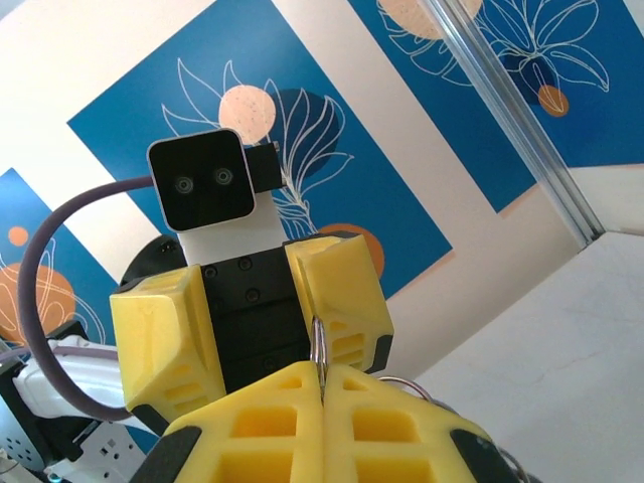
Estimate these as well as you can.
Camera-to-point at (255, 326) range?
17.1 cm
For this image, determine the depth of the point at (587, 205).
74.0 cm
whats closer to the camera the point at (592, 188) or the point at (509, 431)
the point at (509, 431)
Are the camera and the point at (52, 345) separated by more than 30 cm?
yes
